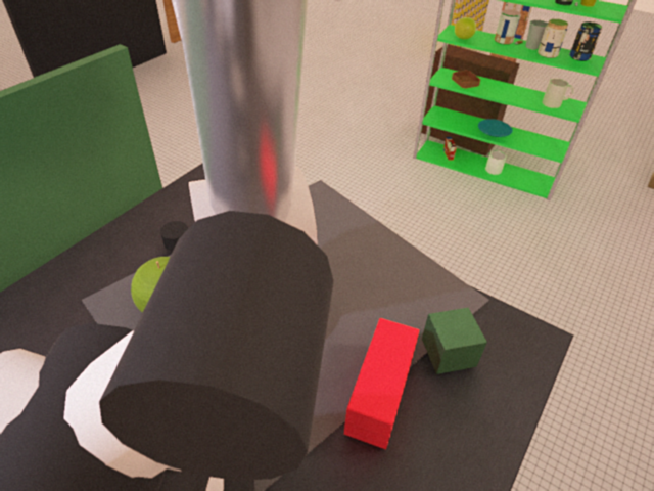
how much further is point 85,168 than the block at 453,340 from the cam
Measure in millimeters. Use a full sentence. The camera's distance to point 85,168 is greater than its distance to the block at 453,340 by 339 mm.
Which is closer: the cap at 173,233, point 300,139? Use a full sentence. In this photo, of the cap at 173,233 and point 300,139, the one closer to the camera is the cap at 173,233.
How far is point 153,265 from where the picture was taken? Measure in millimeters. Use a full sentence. The depth at point 153,265 is 620 mm.
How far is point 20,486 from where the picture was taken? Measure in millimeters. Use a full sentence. Point 20,486 sits 253 mm from the camera.
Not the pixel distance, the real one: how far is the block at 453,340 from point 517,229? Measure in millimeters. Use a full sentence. The block at 453,340 and point 517,229 are 1596 mm apart.
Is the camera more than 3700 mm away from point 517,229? nope
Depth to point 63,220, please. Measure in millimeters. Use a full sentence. In camera coordinates, point 63,220 has a depth of 926 mm.
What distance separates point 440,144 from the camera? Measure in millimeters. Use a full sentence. The estimated depth of point 440,144 from the camera is 2457 mm.
